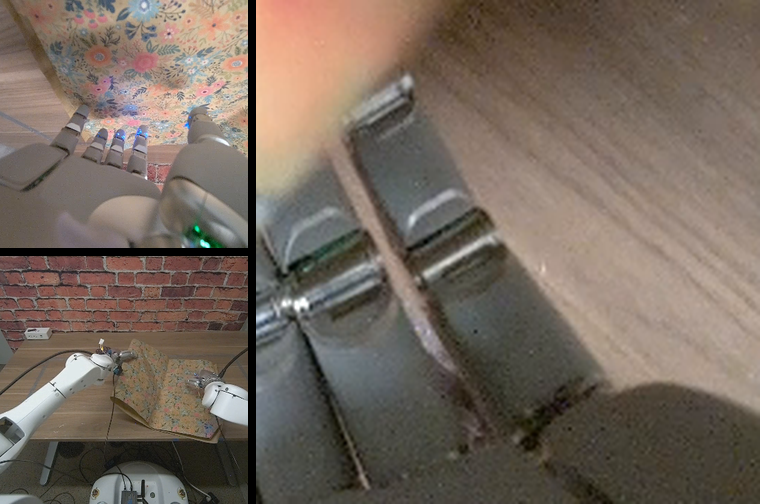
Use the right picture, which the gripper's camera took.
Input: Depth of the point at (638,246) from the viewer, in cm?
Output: 22.1
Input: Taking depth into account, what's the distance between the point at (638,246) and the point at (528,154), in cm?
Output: 3.9
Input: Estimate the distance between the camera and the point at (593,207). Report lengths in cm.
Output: 22.0
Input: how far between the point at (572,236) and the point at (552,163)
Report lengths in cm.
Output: 2.5
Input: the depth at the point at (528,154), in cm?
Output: 21.9
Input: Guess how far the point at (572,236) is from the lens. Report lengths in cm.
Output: 23.1
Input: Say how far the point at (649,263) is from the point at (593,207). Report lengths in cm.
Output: 2.1
